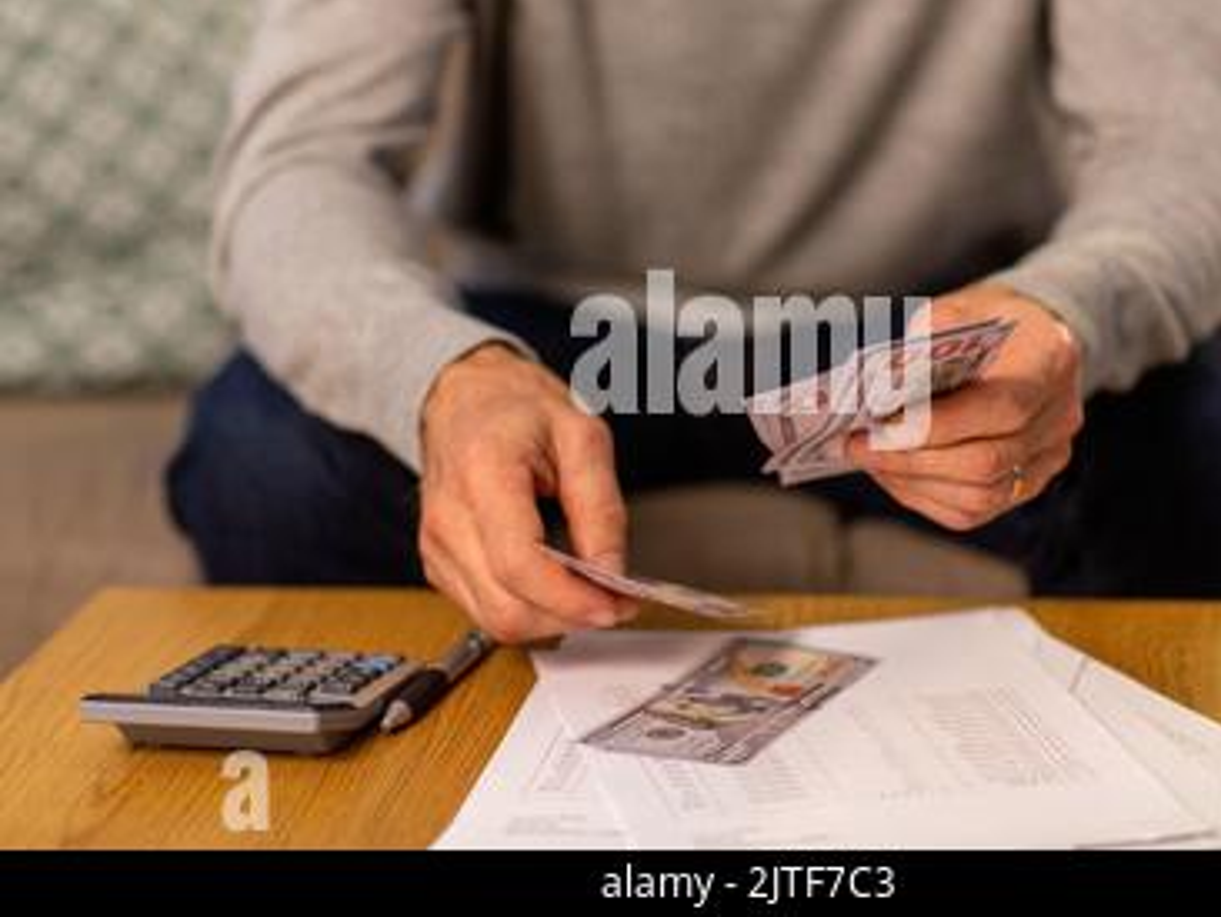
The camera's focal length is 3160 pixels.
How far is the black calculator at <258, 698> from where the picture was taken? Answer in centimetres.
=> 130.7 centimetres
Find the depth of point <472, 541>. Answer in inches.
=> 54.0 inches
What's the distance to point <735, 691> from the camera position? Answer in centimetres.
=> 137.0 centimetres
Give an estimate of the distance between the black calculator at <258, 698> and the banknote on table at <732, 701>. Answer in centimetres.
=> 20.2 centimetres
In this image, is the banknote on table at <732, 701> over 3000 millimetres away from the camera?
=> No
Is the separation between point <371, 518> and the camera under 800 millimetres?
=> No
